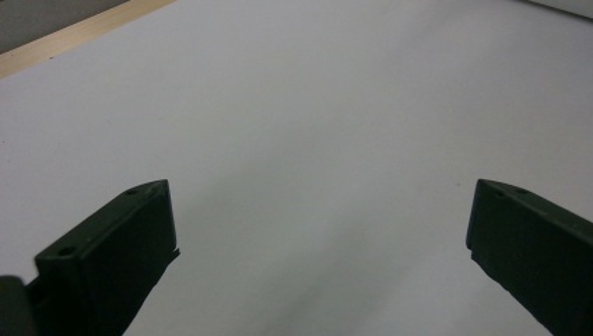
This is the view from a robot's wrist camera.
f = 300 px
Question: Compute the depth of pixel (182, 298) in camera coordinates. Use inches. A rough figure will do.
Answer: 7

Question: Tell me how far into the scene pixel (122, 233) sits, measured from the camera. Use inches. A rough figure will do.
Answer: 3

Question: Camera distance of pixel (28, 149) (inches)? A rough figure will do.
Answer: 9

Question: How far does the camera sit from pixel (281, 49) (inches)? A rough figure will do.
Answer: 11

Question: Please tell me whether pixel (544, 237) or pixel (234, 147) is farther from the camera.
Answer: pixel (234, 147)

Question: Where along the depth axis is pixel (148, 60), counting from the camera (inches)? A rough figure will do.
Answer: 11

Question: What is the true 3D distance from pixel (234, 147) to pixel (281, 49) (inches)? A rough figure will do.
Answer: 5

